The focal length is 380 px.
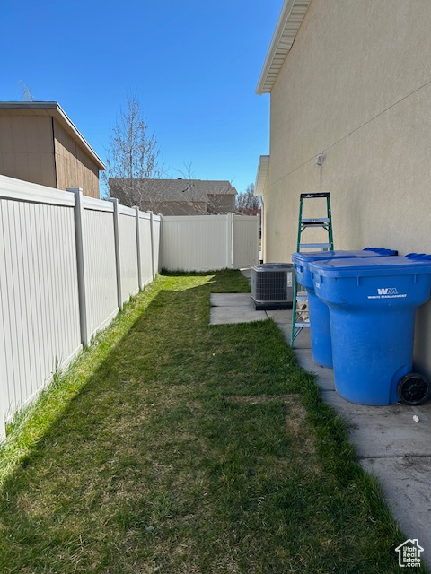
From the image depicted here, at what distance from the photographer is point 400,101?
348cm

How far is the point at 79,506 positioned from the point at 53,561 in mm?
374

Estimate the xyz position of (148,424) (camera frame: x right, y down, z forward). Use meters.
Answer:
(-0.53, 1.10, 3.02)

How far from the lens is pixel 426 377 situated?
3152 millimetres

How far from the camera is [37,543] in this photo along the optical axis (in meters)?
1.83

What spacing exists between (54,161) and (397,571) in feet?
32.3

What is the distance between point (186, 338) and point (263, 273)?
2183 millimetres

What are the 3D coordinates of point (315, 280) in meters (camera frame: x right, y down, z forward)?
(0.87, -0.06, 3.30)

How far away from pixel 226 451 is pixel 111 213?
472 centimetres

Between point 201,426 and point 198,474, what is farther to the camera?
point 201,426

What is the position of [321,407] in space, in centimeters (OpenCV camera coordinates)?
(86, 98, 308)

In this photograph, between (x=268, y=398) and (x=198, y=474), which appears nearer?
(x=198, y=474)

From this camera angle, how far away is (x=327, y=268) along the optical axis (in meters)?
3.01

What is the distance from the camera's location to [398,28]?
137 inches

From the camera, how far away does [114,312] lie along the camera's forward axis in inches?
248

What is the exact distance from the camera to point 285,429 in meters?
2.86

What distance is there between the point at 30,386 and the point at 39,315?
0.61m

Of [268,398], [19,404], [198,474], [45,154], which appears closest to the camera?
[198,474]

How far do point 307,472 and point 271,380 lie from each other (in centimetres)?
145

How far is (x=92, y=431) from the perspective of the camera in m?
2.92

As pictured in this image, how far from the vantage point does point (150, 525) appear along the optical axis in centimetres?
196

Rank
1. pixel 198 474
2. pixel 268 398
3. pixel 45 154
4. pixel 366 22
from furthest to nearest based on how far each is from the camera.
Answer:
pixel 45 154, pixel 366 22, pixel 268 398, pixel 198 474

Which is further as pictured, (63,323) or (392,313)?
(63,323)
